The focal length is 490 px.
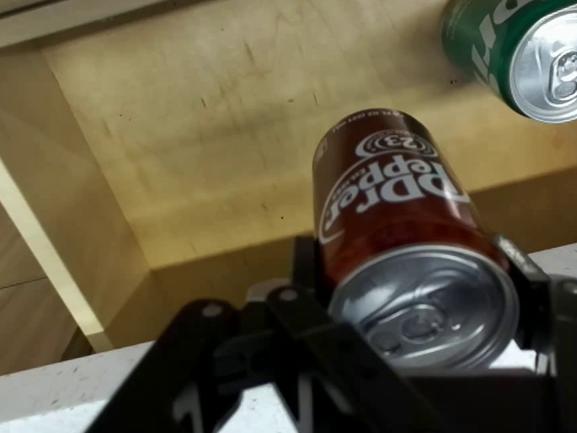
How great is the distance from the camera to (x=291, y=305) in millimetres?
120

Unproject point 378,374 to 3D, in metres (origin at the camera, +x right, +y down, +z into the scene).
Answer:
(0.016, 0.029, 0.088)

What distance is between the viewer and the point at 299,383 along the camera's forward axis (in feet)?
0.347

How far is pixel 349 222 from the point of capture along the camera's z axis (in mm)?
149

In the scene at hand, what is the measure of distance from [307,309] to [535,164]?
0.956ft

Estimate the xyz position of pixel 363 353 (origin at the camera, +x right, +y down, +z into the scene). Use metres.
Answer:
(0.015, 0.027, 0.094)

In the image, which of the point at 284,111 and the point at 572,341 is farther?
the point at 284,111

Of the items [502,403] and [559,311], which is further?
[559,311]

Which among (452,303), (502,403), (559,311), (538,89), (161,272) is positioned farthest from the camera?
(161,272)

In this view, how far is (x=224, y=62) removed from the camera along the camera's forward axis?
12.39 inches

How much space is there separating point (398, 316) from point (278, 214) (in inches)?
9.27

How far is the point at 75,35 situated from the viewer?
12.15 inches

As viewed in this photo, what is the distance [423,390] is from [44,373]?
24.5cm

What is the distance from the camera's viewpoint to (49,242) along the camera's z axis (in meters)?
0.280

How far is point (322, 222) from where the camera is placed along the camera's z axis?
0.162m

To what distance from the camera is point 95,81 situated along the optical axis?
1.060ft

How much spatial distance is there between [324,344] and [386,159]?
87 mm

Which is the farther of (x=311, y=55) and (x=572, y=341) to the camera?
(x=311, y=55)

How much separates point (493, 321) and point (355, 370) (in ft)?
0.220

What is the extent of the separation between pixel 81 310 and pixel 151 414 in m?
0.241

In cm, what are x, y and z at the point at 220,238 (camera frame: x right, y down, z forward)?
(-5.2, 1.7, 37.9)

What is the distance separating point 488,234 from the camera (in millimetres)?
145

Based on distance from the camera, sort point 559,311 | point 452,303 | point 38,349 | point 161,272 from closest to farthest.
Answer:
point 559,311, point 452,303, point 38,349, point 161,272
